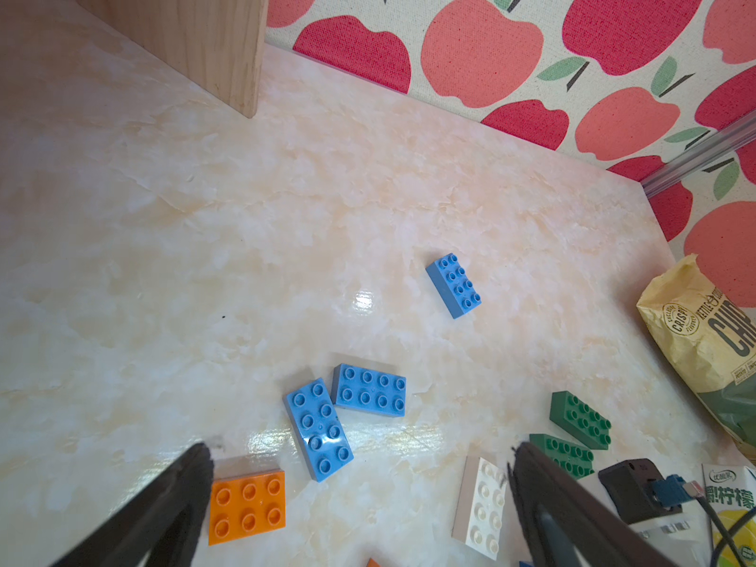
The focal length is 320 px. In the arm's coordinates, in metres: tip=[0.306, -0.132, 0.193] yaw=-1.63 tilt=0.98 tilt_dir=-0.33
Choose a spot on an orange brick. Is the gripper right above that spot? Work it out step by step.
Orange brick: pixel (247, 506)
Going straight down, the gripper lands at: (277, 450)
Offset right in the picture ≈ -0.018 m
Offset up in the picture ≈ -0.031 m
Picture right, in the arm's axes = (cos(yaw), sin(yaw)) = (cos(-1.63), sin(-1.63)) = (-0.059, -0.998)
Picture up, in the arm's axes = (-sin(yaw), cos(yaw)) = (0.998, -0.059)
Move = offset right × picture right + offset up × picture up = -0.018 × (-0.059, -0.998) + (-0.031) × (0.998, -0.059) = (-0.030, 0.020) m
New position = tip + move = (0.306, -0.132) + (-0.030, 0.020) = (0.276, -0.112) m
Length of the move = √((-0.030)² + 0.020²) = 0.036 m
Lined up (within 0.02 m)? 0.036 ≥ 0.02, so no
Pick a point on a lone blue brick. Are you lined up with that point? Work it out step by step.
Lone blue brick: pixel (454, 285)
Going straight down, the gripper lands at: (277, 450)
Offset right in the picture ≈ 0.172 m
Offset up in the picture ≈ 0.153 m
Picture right, in the arm's axes = (cos(yaw), sin(yaw)) = (cos(-1.63), sin(-1.63)) = (-0.059, -0.998)
Picture up, in the arm's axes = (-sin(yaw), cos(yaw)) = (0.998, -0.059)
Move = offset right × picture right + offset up × picture up = 0.172 × (-0.059, -0.998) + 0.153 × (0.998, -0.059) = (0.143, -0.181) m
New position = tip + move = (0.306, -0.132) + (0.143, -0.181) = (0.449, -0.313) m
Length of the move = √(0.143² + (-0.181)²) = 0.231 m
Lined up (within 0.02 m)? 0.231 ≥ 0.02, so no
